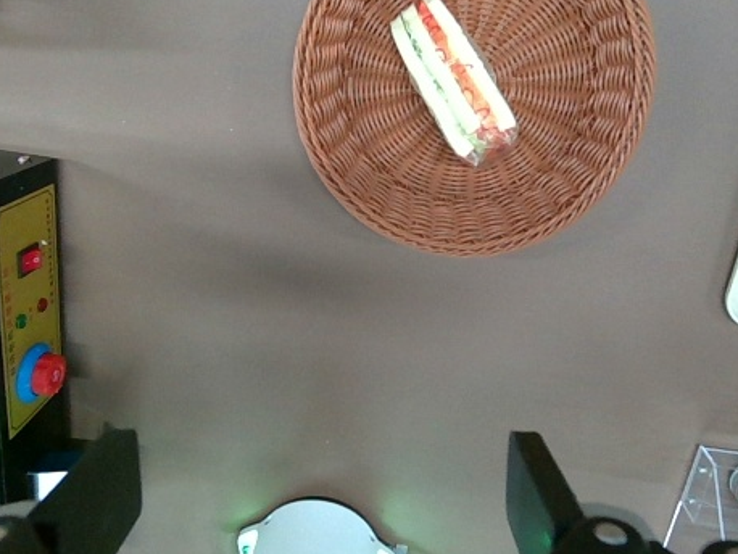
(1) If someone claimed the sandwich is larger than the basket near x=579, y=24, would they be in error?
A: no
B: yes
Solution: B
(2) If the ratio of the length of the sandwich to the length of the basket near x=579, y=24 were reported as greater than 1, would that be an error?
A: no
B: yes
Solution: B
